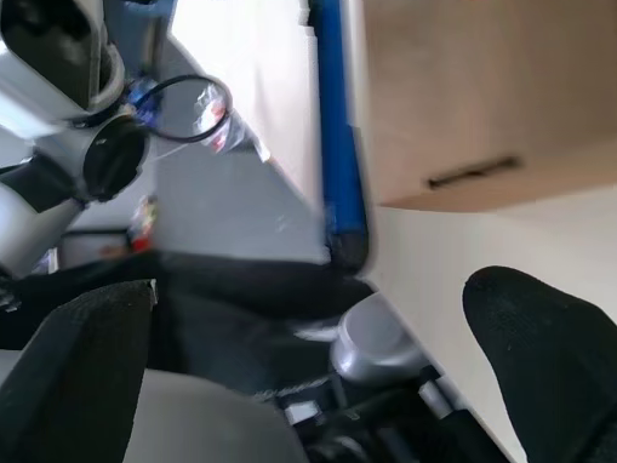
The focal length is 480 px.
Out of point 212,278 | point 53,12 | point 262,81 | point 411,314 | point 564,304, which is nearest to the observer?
point 564,304

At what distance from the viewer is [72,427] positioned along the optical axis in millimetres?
61

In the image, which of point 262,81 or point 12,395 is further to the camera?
point 262,81

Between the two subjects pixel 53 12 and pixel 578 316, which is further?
pixel 53 12

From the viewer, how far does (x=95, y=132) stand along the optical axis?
316 millimetres

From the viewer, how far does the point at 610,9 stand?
101 millimetres

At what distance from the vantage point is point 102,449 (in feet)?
0.223

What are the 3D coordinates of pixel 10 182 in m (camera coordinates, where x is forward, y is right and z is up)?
(0.329, -0.209, 0.035)

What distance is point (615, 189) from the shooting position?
6.29 inches

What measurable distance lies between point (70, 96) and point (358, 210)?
9.3 cm

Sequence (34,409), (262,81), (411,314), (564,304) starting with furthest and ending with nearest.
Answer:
(262,81), (411,314), (564,304), (34,409)

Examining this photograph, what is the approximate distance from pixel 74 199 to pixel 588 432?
37.1 centimetres

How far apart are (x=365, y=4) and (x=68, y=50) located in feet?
0.332

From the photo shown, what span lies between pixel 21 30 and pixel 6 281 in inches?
9.60

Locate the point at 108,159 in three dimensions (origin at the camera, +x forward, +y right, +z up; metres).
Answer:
(0.324, -0.136, 0.049)

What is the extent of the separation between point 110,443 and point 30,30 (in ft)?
0.389

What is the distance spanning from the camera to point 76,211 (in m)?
0.367

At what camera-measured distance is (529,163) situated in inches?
4.69

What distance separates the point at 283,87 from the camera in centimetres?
36.6

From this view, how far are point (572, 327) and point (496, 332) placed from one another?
18 millimetres

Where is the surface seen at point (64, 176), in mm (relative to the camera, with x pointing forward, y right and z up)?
(342, -177, 40)

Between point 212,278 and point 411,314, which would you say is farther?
point 212,278

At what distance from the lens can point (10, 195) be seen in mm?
325
